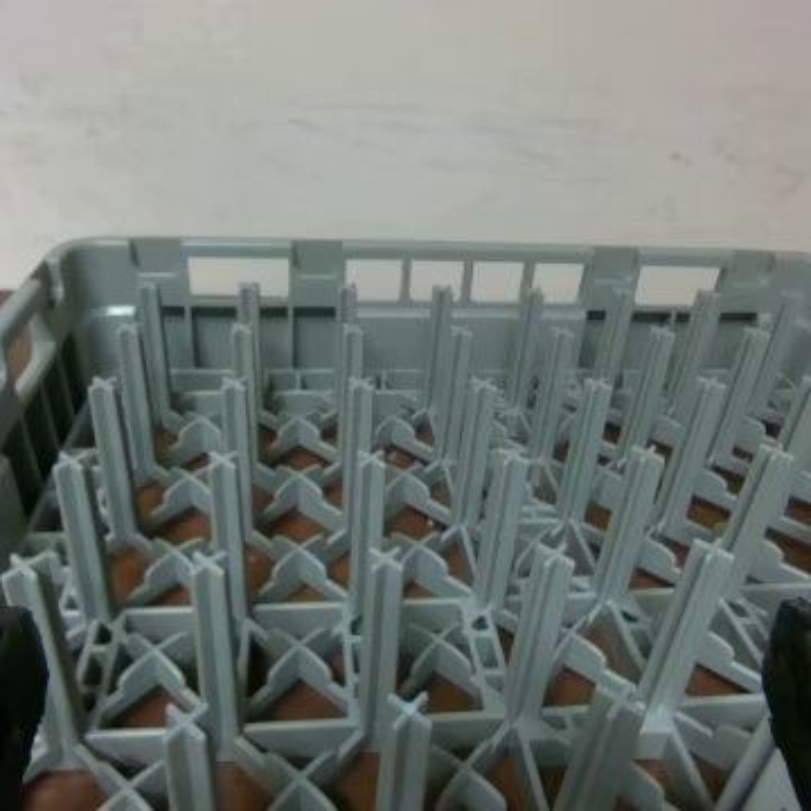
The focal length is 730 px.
For the fingertips to be even with the grey rack at pixel (420, 564), the arm must advance 19.6 cm.
With respect to the gripper tips, the lateral displacement of the grey rack at pixel (420, 564) is 1.2 cm to the right.
